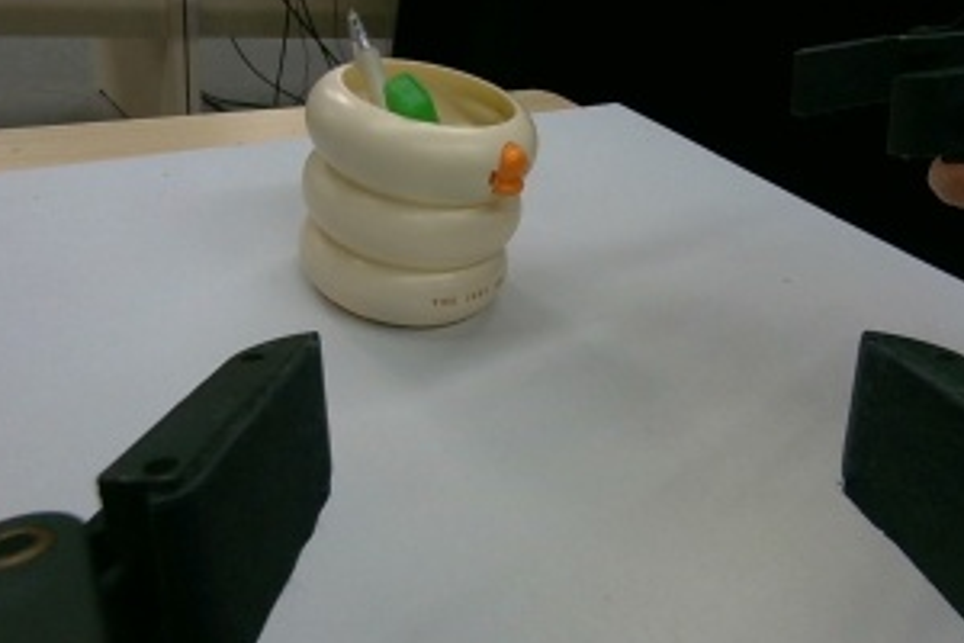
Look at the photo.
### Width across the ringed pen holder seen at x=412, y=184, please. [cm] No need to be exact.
roughly 9 cm

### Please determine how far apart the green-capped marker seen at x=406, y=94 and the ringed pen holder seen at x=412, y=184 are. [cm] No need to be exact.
roughly 4 cm

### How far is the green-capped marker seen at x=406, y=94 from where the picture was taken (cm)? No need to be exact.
roughly 28 cm

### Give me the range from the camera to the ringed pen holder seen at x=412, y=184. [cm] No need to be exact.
roughly 28 cm

